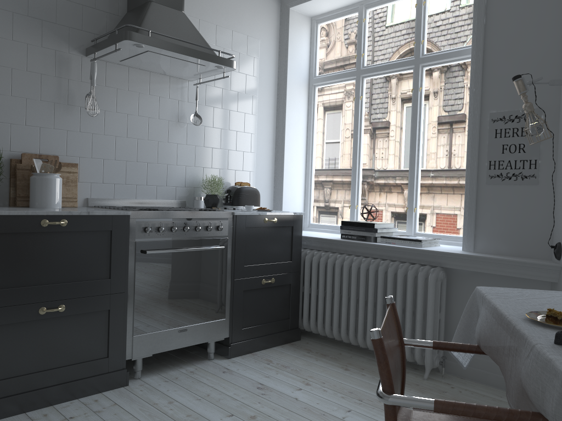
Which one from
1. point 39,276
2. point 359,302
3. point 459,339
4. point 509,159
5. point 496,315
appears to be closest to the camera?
point 496,315

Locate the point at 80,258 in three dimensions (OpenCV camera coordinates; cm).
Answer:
(-110, 26, 267)

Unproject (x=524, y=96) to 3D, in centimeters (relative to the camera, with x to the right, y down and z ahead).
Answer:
(136, -64, 272)

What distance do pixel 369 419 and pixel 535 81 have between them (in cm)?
207

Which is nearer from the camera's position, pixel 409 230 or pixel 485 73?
pixel 485 73

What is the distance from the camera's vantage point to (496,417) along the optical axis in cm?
108

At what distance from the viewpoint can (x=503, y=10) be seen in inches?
120

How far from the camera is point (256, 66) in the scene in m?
4.28

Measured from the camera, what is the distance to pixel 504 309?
1429mm

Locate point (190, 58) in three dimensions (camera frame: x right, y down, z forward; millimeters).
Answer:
(-597, -998, 3201)

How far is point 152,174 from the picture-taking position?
3622 mm

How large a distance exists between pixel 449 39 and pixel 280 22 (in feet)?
5.12

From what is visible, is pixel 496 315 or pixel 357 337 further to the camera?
pixel 357 337

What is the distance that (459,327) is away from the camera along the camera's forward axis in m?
1.83

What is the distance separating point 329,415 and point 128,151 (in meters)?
2.22

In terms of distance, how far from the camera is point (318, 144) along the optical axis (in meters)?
4.62

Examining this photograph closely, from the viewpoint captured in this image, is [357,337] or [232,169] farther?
[232,169]

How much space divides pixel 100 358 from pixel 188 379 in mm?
552

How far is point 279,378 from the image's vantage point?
10.1 feet

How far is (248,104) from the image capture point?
424 centimetres

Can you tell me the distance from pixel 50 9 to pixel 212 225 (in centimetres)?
171

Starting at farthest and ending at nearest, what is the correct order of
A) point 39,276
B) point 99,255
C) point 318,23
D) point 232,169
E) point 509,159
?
point 318,23 > point 232,169 > point 509,159 > point 99,255 > point 39,276

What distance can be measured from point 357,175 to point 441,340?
1591mm
